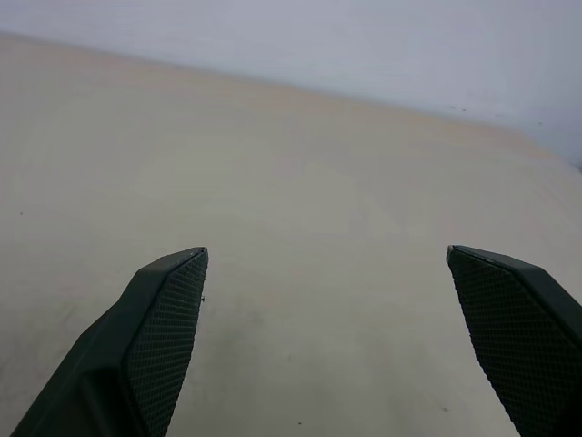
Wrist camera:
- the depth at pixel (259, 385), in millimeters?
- 146 mm
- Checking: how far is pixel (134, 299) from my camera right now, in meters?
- 0.070 m
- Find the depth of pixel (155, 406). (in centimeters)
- 6.7 cm
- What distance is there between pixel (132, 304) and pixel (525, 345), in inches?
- 3.1 in
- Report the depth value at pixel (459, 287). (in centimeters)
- 9.7 cm
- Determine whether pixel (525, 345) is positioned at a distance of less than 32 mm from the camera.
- no
